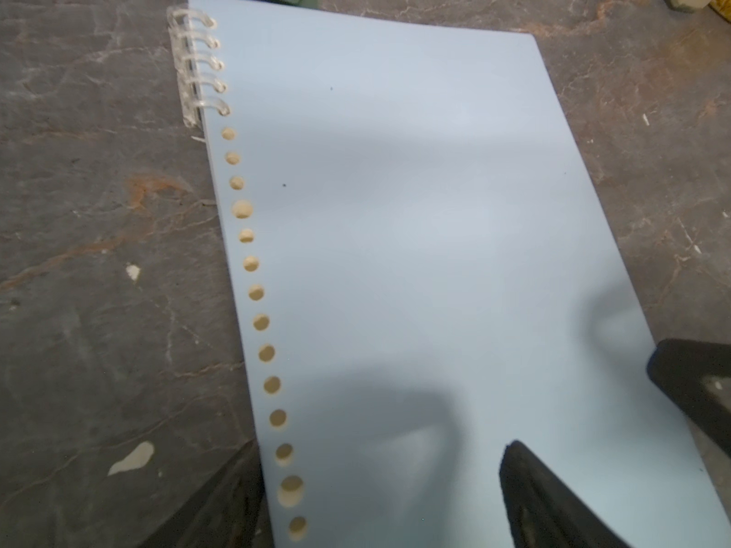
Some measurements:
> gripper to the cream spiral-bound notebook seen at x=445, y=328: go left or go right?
right
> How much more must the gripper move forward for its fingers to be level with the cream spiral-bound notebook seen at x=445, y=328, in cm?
3.8
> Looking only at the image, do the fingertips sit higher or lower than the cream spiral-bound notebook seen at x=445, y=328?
lower
